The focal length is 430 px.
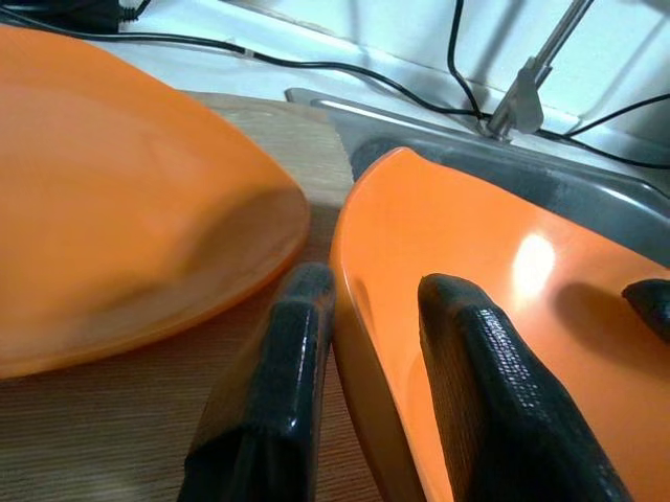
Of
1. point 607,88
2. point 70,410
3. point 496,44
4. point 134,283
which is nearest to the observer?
point 70,410

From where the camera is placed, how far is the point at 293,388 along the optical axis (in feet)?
0.199

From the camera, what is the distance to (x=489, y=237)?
19.9cm

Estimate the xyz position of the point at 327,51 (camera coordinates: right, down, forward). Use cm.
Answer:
(-1.3, -21.3, 44.8)

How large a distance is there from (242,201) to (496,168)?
1.166ft

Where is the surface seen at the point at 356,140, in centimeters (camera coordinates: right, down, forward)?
(1.5, -9.9, 37.3)

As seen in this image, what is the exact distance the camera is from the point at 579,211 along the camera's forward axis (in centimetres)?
55.4

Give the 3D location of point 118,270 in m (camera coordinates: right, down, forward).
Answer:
(-0.084, 0.006, 0.162)

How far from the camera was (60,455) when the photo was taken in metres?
0.114

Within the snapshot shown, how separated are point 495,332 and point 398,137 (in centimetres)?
36.3

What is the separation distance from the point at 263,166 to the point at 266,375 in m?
0.199

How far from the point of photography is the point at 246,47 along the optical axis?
0.410 metres

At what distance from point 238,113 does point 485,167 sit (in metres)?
0.293

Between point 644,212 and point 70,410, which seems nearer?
point 70,410

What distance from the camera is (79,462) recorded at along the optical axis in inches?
4.48

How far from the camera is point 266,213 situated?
0.708 ft

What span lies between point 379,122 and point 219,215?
25.1 cm

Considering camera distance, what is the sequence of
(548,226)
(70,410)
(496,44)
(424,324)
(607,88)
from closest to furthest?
(424,324)
(70,410)
(548,226)
(496,44)
(607,88)

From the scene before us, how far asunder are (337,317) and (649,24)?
0.648 m

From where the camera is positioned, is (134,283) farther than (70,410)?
Yes

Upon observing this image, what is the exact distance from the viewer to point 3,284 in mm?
140

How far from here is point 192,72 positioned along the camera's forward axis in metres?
0.346

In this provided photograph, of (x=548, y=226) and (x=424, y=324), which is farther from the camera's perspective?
(x=548, y=226)
